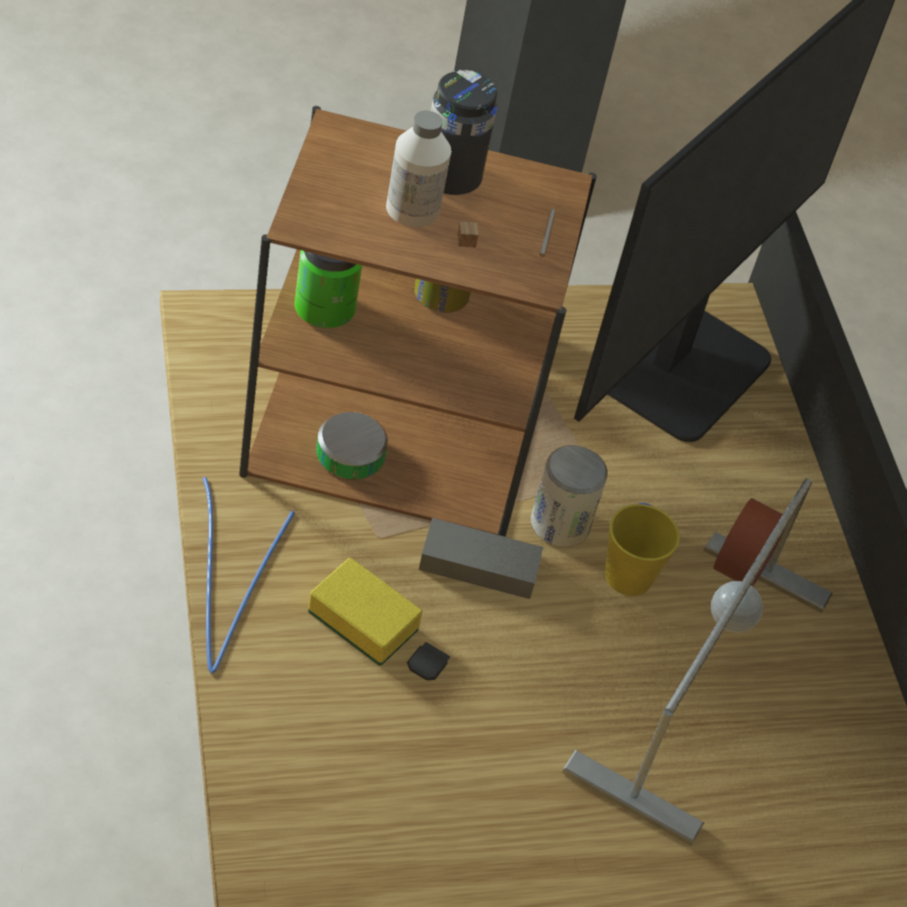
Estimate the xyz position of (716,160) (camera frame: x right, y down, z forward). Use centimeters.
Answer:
(29.0, -32.4, 211.4)

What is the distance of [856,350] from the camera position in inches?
143.84

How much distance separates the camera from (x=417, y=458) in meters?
2.356

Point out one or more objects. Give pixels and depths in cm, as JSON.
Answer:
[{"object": "block", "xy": [467, 234], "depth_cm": 203.4}]

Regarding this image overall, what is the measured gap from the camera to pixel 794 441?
97.55 inches

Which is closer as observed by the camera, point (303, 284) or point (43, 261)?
point (303, 284)

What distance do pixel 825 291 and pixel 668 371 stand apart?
22.7 cm

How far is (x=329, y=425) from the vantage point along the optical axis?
232.3 cm

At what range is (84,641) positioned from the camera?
297.8 cm

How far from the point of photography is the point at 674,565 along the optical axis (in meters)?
2.315

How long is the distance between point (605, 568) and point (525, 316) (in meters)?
0.314

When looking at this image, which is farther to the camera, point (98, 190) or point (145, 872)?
point (98, 190)

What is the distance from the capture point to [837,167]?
4.004m

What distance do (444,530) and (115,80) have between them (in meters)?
1.920

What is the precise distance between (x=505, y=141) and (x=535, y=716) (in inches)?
66.50

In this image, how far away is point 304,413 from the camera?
237.8cm

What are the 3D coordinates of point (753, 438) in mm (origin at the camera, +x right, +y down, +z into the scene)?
(387, -19, 2470)

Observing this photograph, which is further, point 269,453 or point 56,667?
point 56,667
